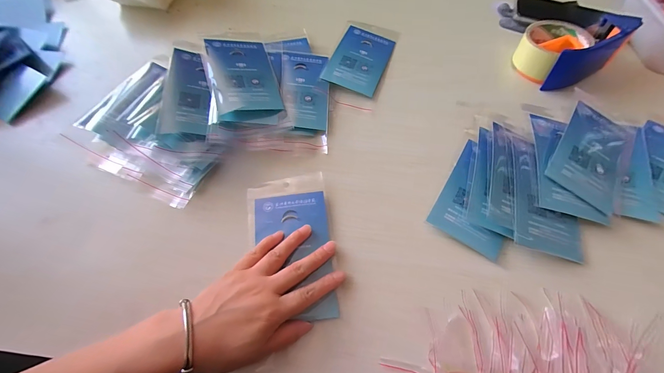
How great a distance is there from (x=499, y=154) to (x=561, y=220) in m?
0.095

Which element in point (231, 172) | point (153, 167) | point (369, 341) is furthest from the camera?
point (231, 172)

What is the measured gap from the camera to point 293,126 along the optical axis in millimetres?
365

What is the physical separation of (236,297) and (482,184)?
0.281m

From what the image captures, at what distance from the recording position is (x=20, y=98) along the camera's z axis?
0.411 metres

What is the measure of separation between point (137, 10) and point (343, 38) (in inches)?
14.74

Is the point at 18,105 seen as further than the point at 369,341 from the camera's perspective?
Yes

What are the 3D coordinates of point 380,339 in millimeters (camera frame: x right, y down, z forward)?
(46, 145, 269)

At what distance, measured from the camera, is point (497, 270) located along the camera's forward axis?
0.965 feet

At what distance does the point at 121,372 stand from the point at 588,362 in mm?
390

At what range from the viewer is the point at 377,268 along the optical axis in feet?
0.972

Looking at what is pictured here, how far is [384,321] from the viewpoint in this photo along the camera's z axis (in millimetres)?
275

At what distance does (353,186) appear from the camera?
13.57 inches

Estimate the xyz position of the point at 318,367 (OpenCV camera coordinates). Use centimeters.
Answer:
(-1.2, 16.5, 26.1)

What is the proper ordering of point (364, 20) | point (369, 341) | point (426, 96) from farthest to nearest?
1. point (364, 20)
2. point (426, 96)
3. point (369, 341)

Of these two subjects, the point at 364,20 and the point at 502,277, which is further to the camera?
the point at 364,20

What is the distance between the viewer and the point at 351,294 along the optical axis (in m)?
0.286

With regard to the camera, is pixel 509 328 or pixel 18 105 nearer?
pixel 509 328

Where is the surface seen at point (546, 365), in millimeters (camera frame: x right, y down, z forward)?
(193, 161, 255)

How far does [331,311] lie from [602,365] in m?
0.245

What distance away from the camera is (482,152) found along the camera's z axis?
0.339m

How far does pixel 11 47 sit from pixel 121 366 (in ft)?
1.775

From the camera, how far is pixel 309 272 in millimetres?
284
